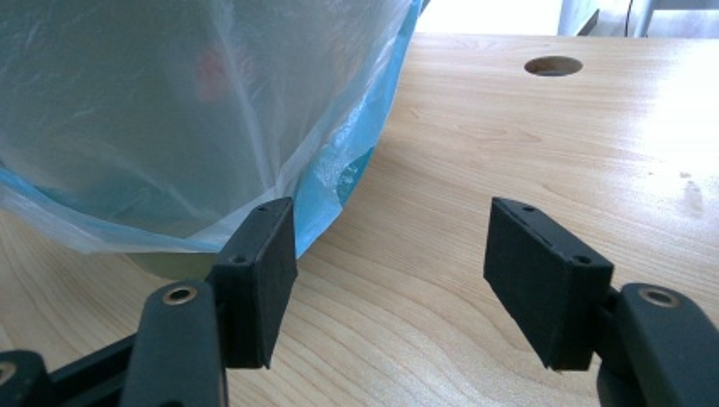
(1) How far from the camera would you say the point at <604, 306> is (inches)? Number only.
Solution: 3
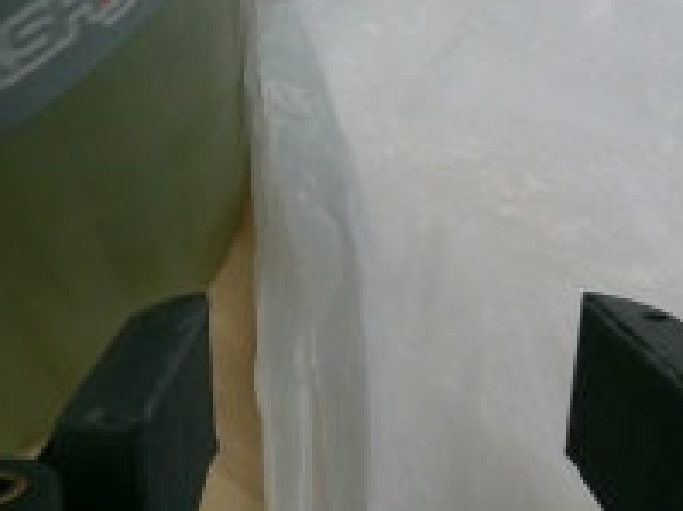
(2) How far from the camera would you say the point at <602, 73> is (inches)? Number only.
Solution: 8
